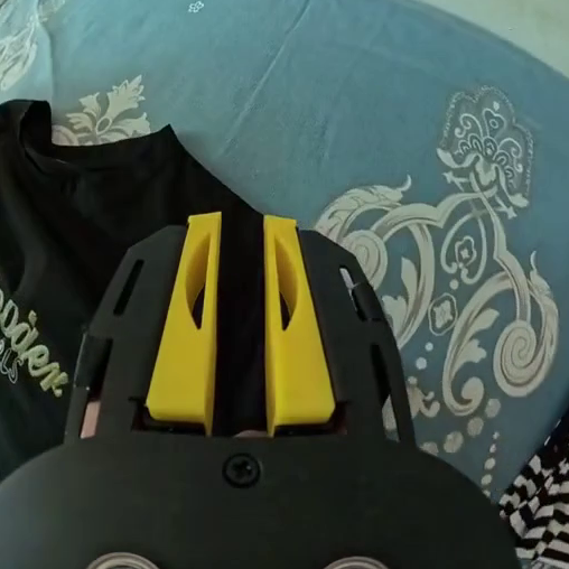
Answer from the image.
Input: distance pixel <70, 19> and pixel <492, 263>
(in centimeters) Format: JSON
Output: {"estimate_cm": 77.5}
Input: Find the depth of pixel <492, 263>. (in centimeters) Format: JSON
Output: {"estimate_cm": 27.1}
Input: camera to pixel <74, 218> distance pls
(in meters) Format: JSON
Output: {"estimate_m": 0.298}
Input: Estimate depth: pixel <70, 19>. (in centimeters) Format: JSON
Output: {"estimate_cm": 36.1}
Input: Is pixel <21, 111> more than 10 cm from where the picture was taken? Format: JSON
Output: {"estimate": true}
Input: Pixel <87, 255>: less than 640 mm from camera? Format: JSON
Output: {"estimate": true}
